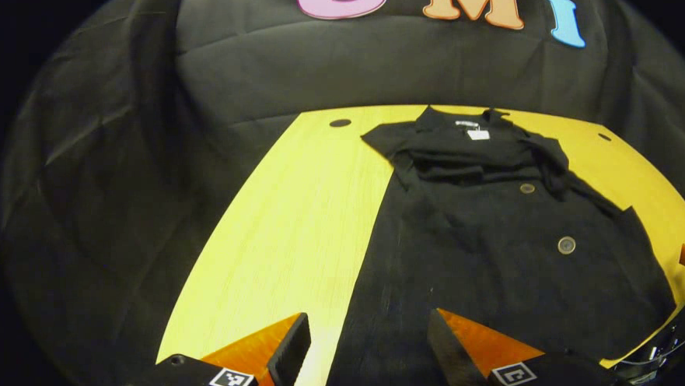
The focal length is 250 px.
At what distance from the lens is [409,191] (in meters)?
0.306

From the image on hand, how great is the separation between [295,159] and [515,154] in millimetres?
370

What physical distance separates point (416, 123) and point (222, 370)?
54.5 centimetres

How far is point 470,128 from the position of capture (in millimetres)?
460

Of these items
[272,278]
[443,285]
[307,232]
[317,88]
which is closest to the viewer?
[443,285]

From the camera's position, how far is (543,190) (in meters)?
0.258

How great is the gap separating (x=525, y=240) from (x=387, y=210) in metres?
0.165

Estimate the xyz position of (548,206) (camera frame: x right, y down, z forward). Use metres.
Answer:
(0.261, 0.014, 0.233)

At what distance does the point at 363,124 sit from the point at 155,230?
61.2 centimetres

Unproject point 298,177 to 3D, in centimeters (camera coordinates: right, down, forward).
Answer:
(-7.0, -2.8, 39.2)

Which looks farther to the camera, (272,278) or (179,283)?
(179,283)

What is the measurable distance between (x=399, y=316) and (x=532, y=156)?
0.311 metres

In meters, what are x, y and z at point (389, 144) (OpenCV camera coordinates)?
(0.083, -0.099, 0.424)

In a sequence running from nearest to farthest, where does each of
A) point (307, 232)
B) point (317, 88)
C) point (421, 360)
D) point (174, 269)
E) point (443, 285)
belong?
1. point (421, 360)
2. point (443, 285)
3. point (307, 232)
4. point (174, 269)
5. point (317, 88)

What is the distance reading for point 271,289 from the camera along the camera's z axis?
222mm

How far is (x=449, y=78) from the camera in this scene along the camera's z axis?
24.63 inches

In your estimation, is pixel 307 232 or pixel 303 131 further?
pixel 303 131

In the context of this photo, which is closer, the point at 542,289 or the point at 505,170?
the point at 542,289

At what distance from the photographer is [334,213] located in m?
0.306

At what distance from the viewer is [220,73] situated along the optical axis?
0.648m

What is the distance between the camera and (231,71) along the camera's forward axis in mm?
647

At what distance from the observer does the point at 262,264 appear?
0.824 ft

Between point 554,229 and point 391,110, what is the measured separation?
533mm
